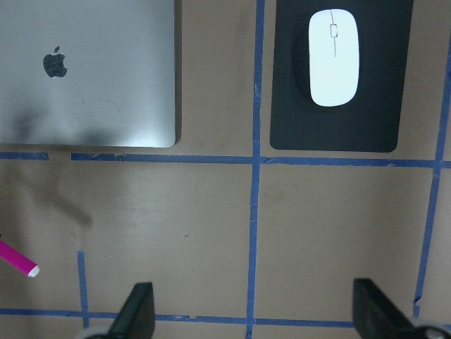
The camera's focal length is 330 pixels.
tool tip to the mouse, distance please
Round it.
Roughly 31 cm.
